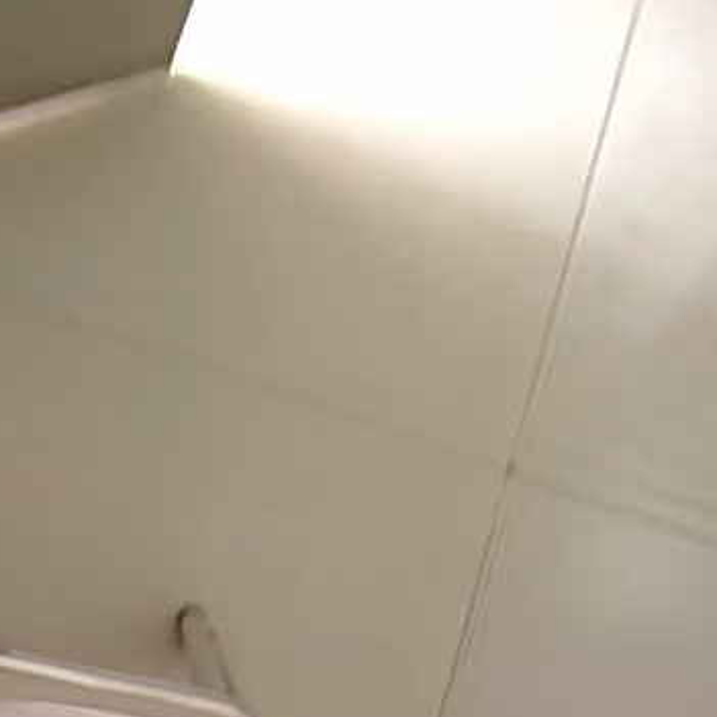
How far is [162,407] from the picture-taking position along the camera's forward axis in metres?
1.207

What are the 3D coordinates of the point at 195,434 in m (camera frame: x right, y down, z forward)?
(-0.165, 0.076, 1.214)

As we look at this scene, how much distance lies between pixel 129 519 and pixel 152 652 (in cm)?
13.3

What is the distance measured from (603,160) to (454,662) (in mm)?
536

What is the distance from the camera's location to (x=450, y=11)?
1305 millimetres

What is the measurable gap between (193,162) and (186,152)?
1.1 cm

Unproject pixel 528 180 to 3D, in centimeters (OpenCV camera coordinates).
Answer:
(16.8, -17.6, 128.4)

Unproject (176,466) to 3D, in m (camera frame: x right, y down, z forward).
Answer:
(-0.183, 0.109, 1.205)

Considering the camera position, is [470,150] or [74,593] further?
[470,150]

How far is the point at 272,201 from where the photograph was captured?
48.71 inches

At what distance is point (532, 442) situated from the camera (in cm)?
126.3

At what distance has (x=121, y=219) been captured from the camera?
1185 millimetres

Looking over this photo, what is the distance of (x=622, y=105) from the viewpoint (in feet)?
4.365

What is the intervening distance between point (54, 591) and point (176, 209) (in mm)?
392

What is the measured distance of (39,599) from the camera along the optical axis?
3.674ft

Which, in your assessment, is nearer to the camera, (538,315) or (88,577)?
(88,577)

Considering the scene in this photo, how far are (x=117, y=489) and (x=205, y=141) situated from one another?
0.351 m

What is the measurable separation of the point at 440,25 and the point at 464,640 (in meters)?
0.624

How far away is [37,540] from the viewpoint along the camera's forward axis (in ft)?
3.716

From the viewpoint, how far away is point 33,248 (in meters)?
1.139
